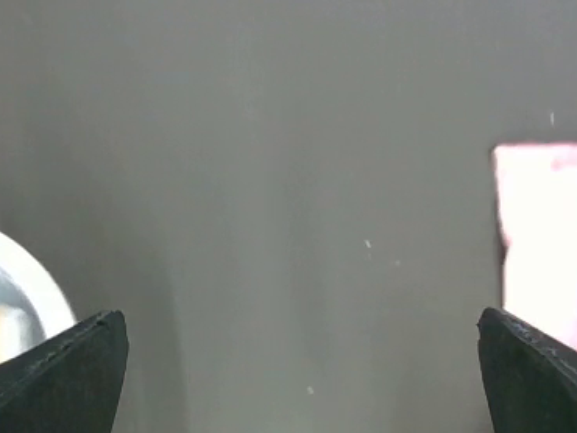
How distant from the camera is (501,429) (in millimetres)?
131

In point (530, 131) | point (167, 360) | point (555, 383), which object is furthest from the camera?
point (530, 131)

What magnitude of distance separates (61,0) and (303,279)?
0.712 feet

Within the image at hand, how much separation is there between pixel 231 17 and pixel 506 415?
0.312 metres

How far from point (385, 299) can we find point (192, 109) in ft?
0.530

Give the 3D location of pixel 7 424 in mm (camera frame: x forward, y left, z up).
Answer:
(90, 42, -31)

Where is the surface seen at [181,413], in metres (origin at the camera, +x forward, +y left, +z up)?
(0.333, 0.059, -0.109)

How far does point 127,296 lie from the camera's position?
33.9cm

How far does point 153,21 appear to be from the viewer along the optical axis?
371 mm

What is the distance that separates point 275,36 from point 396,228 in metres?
0.140

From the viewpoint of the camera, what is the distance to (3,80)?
1.148ft

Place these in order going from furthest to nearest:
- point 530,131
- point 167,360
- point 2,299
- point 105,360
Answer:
1. point 530,131
2. point 167,360
3. point 2,299
4. point 105,360

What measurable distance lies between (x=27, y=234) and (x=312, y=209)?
0.162 m

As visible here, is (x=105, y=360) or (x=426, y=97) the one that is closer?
(x=105, y=360)

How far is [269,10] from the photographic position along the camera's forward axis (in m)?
0.385

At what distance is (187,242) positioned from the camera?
13.80 inches

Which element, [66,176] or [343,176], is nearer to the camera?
[66,176]

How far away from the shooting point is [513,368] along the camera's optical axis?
12.3 centimetres

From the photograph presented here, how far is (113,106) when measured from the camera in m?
0.358

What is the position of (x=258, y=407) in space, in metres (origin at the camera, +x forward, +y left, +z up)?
(0.340, 0.017, -0.108)

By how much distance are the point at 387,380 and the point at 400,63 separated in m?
0.200

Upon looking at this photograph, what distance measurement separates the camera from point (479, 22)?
0.409m
